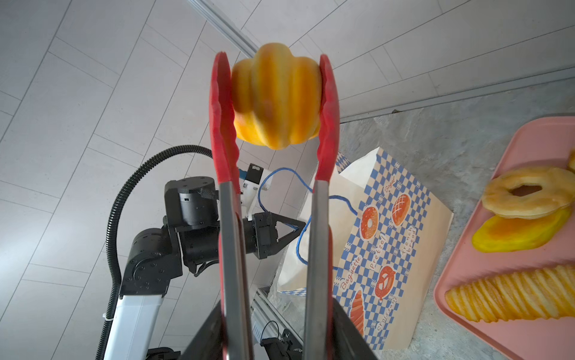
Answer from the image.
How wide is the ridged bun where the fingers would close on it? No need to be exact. approx. 54 mm
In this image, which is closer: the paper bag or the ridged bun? the ridged bun
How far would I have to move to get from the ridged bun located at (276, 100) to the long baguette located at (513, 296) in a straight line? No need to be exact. approx. 451 mm
